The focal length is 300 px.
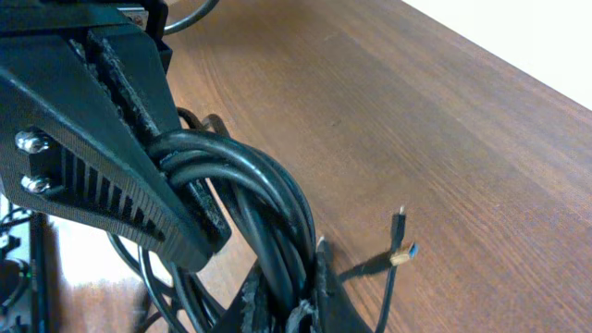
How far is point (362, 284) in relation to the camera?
33.4 centimetres

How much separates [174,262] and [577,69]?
0.535m

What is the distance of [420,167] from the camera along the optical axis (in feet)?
1.310

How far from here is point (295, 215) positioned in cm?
8.3

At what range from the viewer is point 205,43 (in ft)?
2.079

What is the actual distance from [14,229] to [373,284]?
1.602 ft

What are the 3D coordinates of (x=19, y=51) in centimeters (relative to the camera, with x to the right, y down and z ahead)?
(-6.9, -2.9, 7.5)

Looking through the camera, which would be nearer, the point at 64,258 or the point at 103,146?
the point at 103,146

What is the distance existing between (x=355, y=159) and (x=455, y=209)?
139 mm

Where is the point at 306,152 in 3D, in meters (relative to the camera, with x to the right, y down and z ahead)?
(0.019, -0.019, 0.443)

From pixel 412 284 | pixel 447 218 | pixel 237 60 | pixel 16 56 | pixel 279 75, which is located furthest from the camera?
pixel 237 60

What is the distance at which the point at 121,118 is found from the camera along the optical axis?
0.088 meters

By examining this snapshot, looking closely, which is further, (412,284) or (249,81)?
(249,81)

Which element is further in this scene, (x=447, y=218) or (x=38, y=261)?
(x=38, y=261)

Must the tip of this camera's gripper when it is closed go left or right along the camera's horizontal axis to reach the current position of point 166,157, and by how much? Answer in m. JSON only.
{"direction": "left", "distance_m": 0.039}

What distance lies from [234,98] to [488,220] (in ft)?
1.375

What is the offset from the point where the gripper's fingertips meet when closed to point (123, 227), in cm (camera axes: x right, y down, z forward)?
(-5.8, -1.4, 0.7)

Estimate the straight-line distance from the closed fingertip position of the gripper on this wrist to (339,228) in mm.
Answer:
287

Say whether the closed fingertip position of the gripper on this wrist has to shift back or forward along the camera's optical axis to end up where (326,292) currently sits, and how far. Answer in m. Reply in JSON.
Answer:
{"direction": "back", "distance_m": 0.027}

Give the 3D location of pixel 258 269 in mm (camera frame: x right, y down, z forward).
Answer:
(-9, 28, 81)

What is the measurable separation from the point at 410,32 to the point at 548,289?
444mm

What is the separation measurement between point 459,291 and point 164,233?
0.328m

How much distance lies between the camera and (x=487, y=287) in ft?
1.027

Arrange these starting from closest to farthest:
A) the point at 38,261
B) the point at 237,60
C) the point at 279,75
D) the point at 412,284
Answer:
the point at 412,284 < the point at 38,261 < the point at 279,75 < the point at 237,60

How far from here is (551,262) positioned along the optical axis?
0.315 m

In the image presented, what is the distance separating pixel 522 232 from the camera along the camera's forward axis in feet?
1.101

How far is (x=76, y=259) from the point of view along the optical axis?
41.0 cm
